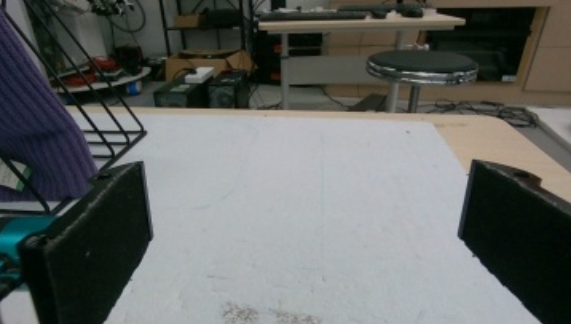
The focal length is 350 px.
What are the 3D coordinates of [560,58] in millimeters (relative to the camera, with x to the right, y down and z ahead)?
(1677, -634, 2189)

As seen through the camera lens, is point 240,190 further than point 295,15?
No

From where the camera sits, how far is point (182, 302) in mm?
182

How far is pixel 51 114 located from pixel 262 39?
8.763 ft

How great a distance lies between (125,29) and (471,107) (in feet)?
9.665

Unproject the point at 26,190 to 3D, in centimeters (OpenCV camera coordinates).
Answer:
(-20.6, 2.3, 26.4)

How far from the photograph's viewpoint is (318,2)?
2835 mm

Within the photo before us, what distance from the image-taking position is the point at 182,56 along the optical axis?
107.16 inches

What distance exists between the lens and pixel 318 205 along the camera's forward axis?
262 millimetres

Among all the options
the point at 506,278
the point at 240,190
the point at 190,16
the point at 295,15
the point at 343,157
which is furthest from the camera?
the point at 190,16

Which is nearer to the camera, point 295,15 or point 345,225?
point 345,225

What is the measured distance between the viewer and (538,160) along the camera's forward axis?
364 mm

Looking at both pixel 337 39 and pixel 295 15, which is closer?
pixel 295 15

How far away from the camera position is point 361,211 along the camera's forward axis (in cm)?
25.5

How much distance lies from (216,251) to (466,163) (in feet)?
0.887

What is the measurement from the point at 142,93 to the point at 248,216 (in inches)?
114.42

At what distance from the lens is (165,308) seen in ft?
0.585

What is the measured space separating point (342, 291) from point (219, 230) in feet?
0.301

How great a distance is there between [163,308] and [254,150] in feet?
0.631

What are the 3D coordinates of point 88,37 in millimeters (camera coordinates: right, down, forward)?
(-1581, -1000, 2688)

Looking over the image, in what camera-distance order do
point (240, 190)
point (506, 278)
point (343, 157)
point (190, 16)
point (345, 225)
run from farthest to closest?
point (190, 16)
point (343, 157)
point (240, 190)
point (345, 225)
point (506, 278)

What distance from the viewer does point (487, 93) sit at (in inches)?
92.52

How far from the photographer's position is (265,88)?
9.290 ft
